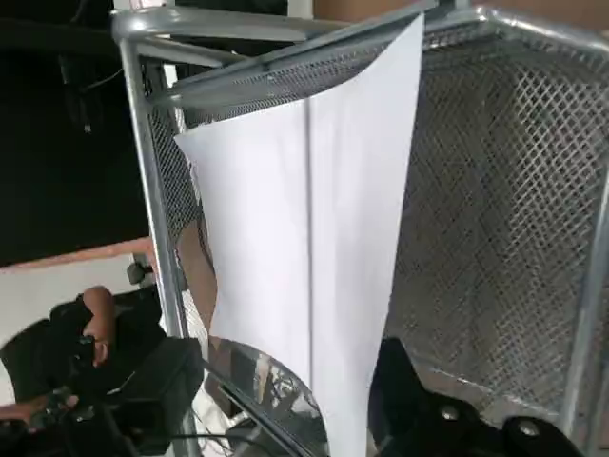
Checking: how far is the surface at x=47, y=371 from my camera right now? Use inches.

53.1 inches

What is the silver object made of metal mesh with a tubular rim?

A wire mesh basket

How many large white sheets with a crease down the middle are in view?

There is one large white sheet with a crease.

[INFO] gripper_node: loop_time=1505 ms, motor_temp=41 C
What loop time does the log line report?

The log line reports a loop time of 1505 ms.

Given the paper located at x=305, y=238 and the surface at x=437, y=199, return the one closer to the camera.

The paper located at x=305, y=238

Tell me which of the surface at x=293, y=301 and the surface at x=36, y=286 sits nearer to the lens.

The surface at x=293, y=301

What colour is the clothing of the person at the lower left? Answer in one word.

Black

